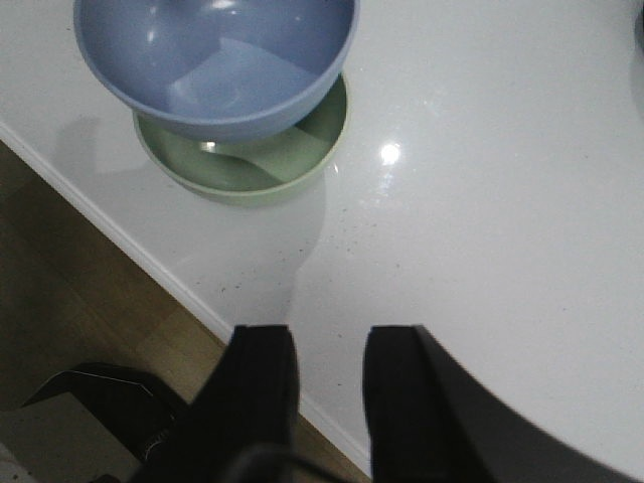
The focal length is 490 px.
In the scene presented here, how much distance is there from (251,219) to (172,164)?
64 mm

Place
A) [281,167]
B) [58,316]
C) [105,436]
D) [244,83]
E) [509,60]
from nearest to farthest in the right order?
[244,83], [281,167], [509,60], [105,436], [58,316]

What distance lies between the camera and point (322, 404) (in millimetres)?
298

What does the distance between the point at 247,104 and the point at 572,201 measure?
0.783 ft

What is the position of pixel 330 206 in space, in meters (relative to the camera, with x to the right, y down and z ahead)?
(0.008, -0.016, 0.348)

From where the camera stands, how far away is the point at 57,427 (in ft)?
2.560

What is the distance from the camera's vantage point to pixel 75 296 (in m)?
1.042

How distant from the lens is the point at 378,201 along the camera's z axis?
0.352 metres

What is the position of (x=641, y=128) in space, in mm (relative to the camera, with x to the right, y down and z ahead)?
(249, -78, 386)

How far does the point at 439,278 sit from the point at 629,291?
127 millimetres

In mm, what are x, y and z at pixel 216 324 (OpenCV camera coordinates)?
(-64, 60, 314)

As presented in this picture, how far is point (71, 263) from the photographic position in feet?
3.508

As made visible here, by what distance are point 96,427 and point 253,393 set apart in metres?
0.857

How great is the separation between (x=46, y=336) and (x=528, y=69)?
99.9cm

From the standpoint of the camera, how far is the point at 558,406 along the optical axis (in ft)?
0.994

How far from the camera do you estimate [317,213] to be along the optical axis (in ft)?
1.134

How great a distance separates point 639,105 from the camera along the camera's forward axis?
0.395 m

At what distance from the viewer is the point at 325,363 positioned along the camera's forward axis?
30.7 cm

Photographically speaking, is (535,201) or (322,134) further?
(535,201)

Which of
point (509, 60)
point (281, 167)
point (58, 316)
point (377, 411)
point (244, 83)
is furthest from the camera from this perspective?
point (58, 316)

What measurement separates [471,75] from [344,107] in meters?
0.153

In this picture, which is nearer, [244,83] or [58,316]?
[244,83]

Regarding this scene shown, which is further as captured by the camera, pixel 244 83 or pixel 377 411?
pixel 244 83
